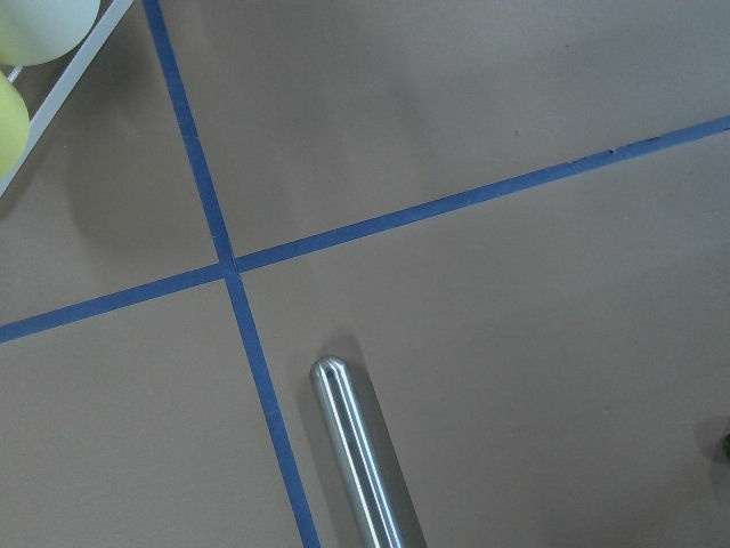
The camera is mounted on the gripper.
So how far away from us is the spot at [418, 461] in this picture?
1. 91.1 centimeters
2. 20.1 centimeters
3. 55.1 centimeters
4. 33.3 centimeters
4

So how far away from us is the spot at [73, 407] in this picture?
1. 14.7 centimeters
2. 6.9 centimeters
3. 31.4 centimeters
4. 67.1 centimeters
3

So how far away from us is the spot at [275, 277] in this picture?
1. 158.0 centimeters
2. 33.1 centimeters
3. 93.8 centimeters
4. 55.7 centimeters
2

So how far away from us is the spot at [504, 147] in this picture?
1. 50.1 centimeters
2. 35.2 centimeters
2

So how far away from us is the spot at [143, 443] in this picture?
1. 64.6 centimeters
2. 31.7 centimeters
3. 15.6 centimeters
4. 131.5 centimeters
2

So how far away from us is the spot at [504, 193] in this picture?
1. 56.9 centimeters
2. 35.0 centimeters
2

